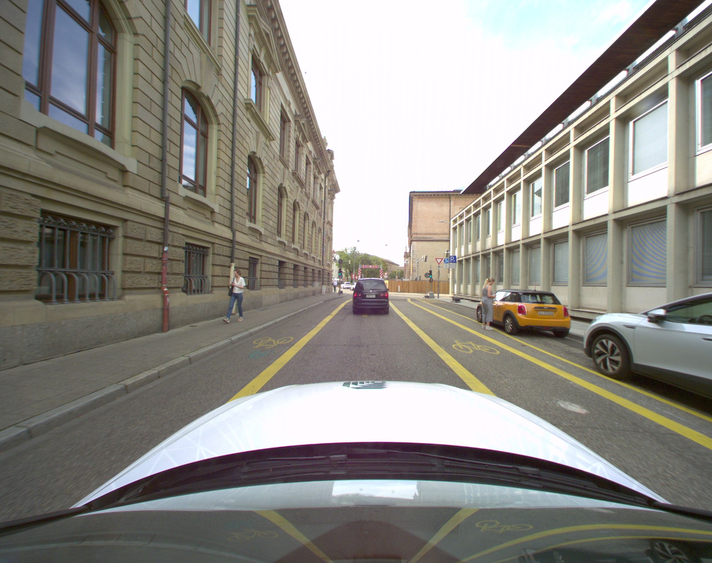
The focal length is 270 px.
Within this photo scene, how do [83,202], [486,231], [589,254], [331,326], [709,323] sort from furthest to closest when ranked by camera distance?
[486,231] > [589,254] > [331,326] > [83,202] > [709,323]

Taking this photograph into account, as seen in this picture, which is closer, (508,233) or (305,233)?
(508,233)

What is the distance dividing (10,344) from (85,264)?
6.44 ft

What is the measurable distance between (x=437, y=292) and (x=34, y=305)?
43.0m

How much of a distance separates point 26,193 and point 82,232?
110 centimetres

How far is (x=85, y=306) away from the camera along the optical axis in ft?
16.8

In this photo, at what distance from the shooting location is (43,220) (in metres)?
4.60

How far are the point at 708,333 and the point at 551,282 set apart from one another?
11718mm

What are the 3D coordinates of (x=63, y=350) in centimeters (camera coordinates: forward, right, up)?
(476, -532, -124)

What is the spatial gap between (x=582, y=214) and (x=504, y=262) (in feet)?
20.5

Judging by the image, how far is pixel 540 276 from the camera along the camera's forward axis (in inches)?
557

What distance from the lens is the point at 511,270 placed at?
1742cm

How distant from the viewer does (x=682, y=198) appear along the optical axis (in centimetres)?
762

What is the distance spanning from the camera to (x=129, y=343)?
572 centimetres

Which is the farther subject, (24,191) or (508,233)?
(508,233)

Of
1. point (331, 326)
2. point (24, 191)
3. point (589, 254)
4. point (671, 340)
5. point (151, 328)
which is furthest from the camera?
point (589, 254)

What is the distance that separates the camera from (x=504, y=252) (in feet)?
58.3

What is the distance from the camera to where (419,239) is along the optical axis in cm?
4879

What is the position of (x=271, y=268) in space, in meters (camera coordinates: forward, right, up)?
(15.29, -5.11, 0.64)

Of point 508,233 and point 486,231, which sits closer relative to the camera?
point 508,233

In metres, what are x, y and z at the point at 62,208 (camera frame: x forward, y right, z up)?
(4.87, -5.45, 1.28)

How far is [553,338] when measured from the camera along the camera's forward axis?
310 inches

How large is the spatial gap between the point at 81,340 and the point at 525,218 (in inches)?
746
